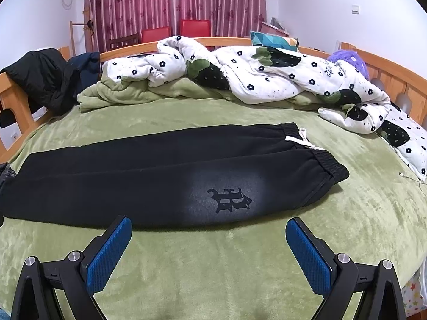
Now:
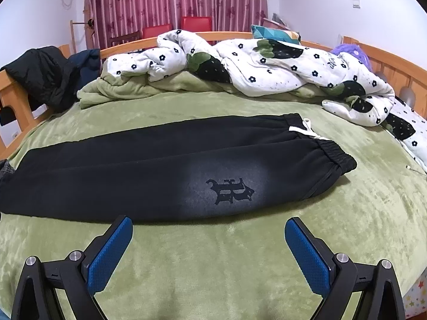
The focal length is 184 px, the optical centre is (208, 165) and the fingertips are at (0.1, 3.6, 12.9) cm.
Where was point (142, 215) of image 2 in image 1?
[148, 221]
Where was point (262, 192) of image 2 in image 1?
[259, 201]
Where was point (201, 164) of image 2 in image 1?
[202, 174]
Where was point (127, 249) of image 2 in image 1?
[130, 251]
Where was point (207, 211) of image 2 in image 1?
[209, 219]
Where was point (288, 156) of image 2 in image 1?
[284, 167]
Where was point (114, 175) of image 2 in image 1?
[119, 182]
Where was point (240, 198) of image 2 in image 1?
[239, 207]
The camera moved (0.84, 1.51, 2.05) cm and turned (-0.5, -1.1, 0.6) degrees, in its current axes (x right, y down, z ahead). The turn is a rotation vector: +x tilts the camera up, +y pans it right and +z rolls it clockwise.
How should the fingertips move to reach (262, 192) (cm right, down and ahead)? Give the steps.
In image 1: (259, 201)
Lens distortion: small
Corrected for the turn = (259, 201) rotated by (0.5, 1.1, -0.6) degrees = (263, 199)
Parallax in y = 199 − 192 = 7 px, too small to triangulate
Depth ≈ 27.9 cm
Right of the camera ≈ 8.5 cm
Down from the camera ≈ 4.2 cm
From the fingertips = (right, down, depth) − fingertips = (8.5, 4.2, 27.9) − (0.1, 3.6, 12.9) = (8.4, 0.6, 15.0) cm
Between the fingers? no
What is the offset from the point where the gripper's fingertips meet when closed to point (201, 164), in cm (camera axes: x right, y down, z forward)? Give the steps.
In image 1: (202, 174)
Lens distortion: small
Corrected for the turn = (202, 174) rotated by (0.5, 1.1, -0.6) degrees = (206, 172)
Parallax in y = 172 − 164 = 8 px, too small to triangulate
Depth ≈ 33.0 cm
Right of the camera = (x − centre x) × depth ÷ focal length = (201 − 208) × 33.0 ÷ 184 = -1.3 cm
Down from the camera = (y − centre y) × depth ÷ focal length = (164 − 165) × 33.0 ÷ 184 = -0.2 cm
From the fingertips = (right, down, depth) − fingertips = (-1.3, -0.2, 33.0) − (0.1, 3.6, 12.9) = (-1.4, -3.8, 20.1) cm
Between the fingers? no
